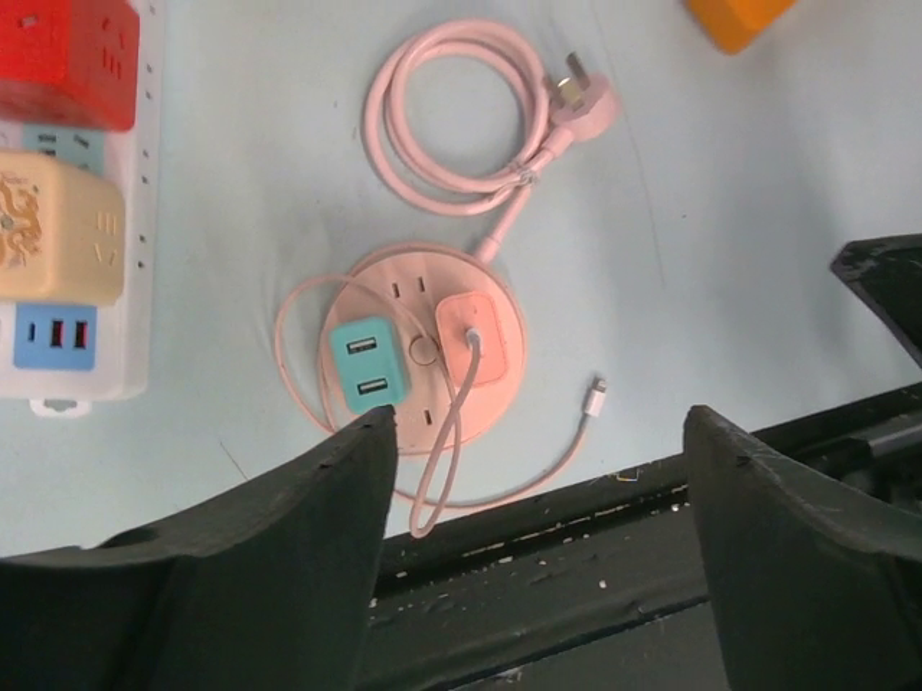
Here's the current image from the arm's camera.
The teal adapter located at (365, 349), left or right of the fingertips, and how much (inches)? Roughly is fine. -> Left: 3in.
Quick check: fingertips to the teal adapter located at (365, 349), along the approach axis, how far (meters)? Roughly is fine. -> 0.09m.
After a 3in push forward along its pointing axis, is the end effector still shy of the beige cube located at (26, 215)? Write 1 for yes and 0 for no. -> 1
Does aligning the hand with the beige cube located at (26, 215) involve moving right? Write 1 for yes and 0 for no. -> 0
